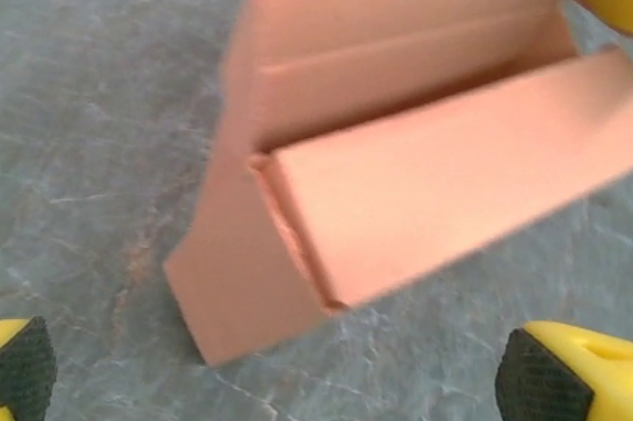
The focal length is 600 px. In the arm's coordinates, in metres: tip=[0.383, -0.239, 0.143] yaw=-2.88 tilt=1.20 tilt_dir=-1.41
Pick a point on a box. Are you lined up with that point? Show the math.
Box: at (431, 172)
Going straight down, the gripper lands: below the picture
Offset right in the picture ~ 0.045 m
Offset up in the picture ~ 0.058 m
Picture right, in the arm's axes = (cos(yaw), sin(yaw)) = (cos(-2.88), sin(-2.88)) = (-0.966, -0.259)
Picture up, in the arm's axes = (-sin(yaw), cos(yaw)) = (0.259, -0.966)
Move = offset right * picture right + offset up * picture up = 0.045 * (-0.966, -0.259) + 0.058 * (0.259, -0.966) = (-0.028, -0.068) m
Goal = tip + move = (0.383, -0.239) + (-0.028, -0.068) = (0.355, -0.307) m
Length of the move = sqrt((-0.028)**2 + (-0.068)**2) = 0.074 m
Lined up (within 0.02 m)? 0.074 >= 0.02, so no
